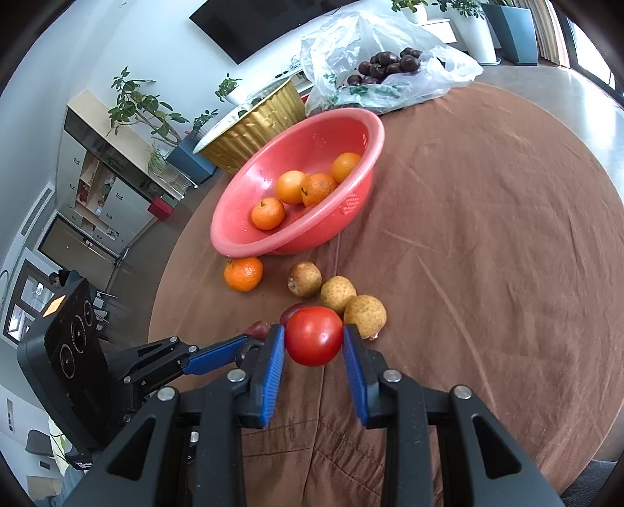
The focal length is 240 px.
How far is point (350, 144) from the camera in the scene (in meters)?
0.228

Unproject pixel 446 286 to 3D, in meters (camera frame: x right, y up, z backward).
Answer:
(0.085, -0.010, -0.137)

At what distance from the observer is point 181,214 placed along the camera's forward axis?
2.317 m

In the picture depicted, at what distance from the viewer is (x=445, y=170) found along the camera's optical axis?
0.178 meters

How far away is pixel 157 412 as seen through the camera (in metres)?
0.055

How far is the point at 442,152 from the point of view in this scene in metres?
0.189

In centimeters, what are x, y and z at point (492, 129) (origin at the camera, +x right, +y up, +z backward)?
(18.9, 14.9, -16.6)

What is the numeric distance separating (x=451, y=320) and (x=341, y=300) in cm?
7.1

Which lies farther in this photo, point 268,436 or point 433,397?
point 268,436

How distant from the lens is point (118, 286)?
2984 millimetres

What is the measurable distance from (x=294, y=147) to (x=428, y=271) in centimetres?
21.9

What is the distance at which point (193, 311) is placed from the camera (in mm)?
283

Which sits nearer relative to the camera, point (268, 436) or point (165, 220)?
point (268, 436)

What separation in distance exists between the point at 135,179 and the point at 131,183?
104 mm

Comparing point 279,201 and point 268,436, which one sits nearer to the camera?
point 268,436

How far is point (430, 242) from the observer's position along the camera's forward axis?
15.7 centimetres

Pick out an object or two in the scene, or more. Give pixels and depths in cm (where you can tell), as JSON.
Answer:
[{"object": "red tomato", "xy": [313, 335], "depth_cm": 11.2}, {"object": "clear plastic bag", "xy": [390, 50]}]

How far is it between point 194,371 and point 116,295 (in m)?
4.093
